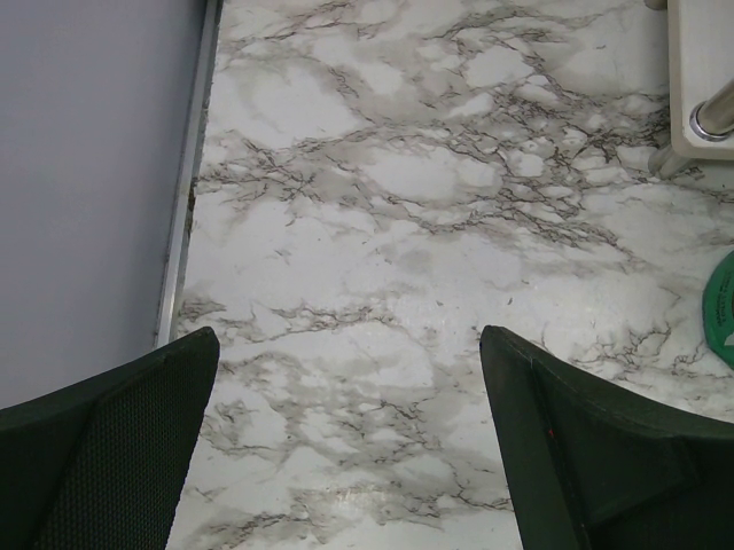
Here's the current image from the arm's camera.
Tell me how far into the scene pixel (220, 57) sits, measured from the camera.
That's 428mm.
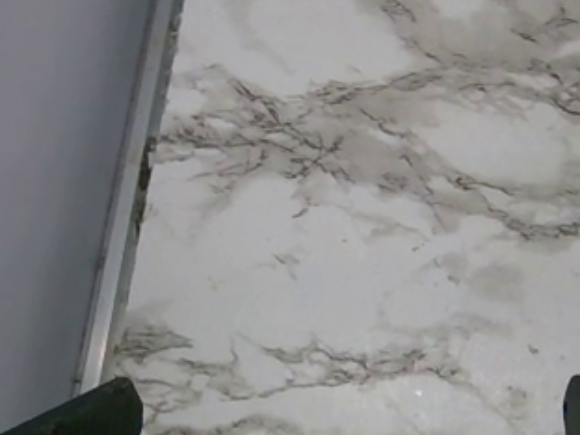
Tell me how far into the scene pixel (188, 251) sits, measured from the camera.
That's 410mm.
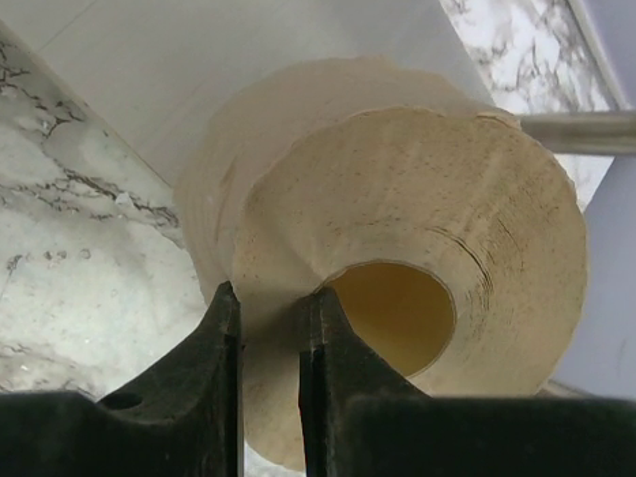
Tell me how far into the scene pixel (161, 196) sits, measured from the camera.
That's 314mm.
